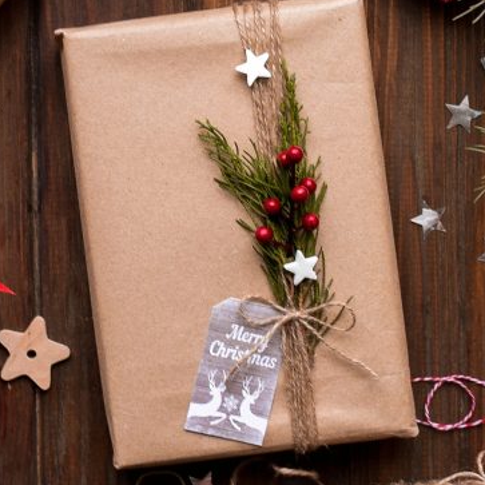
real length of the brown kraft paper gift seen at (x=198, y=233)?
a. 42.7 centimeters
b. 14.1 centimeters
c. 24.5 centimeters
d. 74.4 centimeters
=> c
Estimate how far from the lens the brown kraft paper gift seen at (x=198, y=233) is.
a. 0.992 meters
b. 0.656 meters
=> a
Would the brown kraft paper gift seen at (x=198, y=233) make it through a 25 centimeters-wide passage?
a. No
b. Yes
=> b
